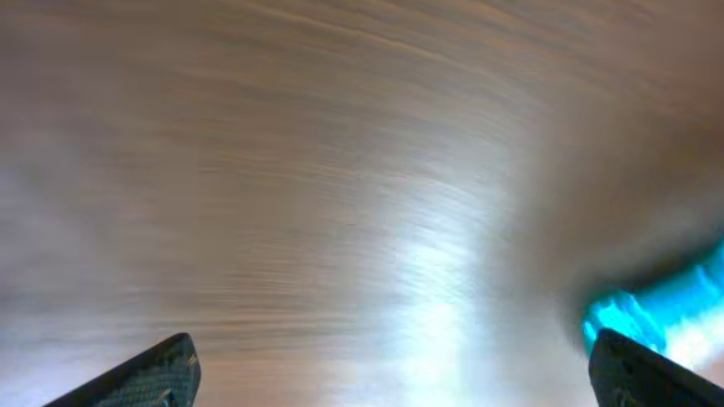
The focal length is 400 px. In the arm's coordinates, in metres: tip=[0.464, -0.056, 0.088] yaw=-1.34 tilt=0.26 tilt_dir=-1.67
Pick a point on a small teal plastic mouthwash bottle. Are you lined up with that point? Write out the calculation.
Small teal plastic mouthwash bottle: pixel (708, 314)
Going straight down, the gripper lands at: (342, 178)
Offset right in the image ≈ 0.226 m
Offset up in the image ≈ -0.110 m
Image right, in the arm's axes = (cos(yaw), sin(yaw)) = (cos(-1.34), sin(-1.34)) = (0.229, -0.973)
Image up, in the arm's axes = (-sin(yaw), cos(yaw)) = (0.973, 0.229)
Move = offset right × image right + offset up × image up = 0.226 × (0.229, -0.973) + (-0.110) × (0.973, 0.229) = (-0.055, -0.245) m
Target = tip + move = (0.464, -0.056) + (-0.055, -0.245) = (0.409, -0.301) m
Distance to move = √((-0.055)² + (-0.245)²) = 0.251 m
Lined up (within 0.02 m)? 0.251 ≥ 0.02, so no
